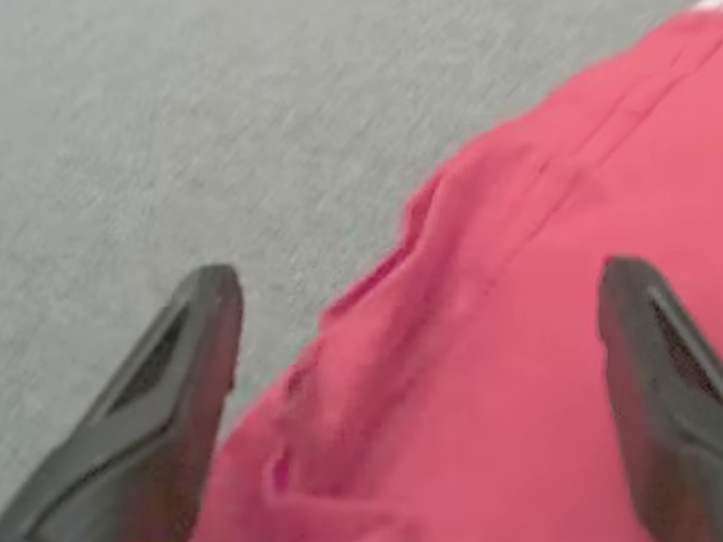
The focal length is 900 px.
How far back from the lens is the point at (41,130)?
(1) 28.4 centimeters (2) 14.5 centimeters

1

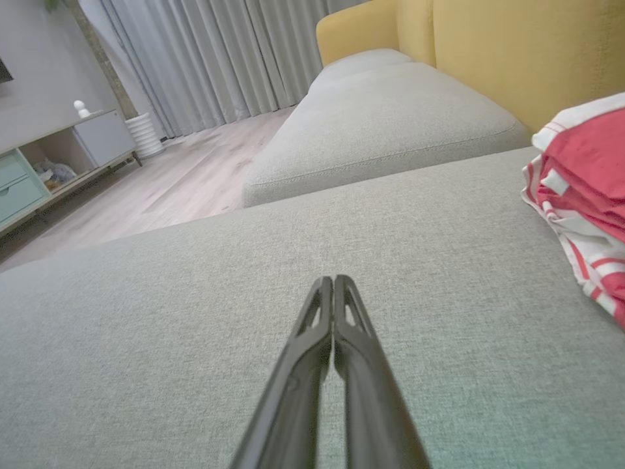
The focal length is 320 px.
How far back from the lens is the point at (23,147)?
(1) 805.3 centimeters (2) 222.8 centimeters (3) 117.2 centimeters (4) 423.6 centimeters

2

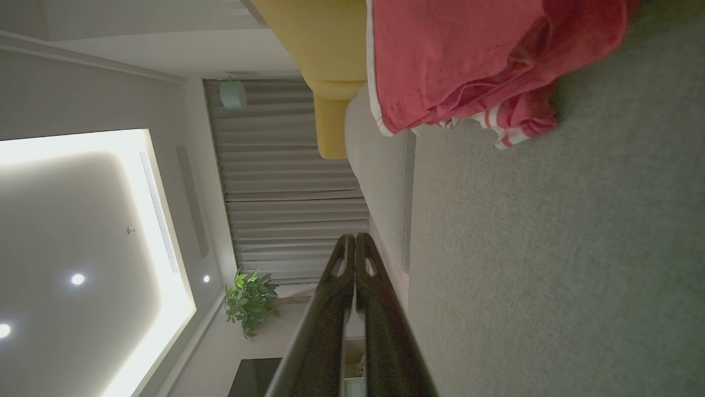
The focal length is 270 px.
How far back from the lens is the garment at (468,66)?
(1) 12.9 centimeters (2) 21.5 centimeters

1

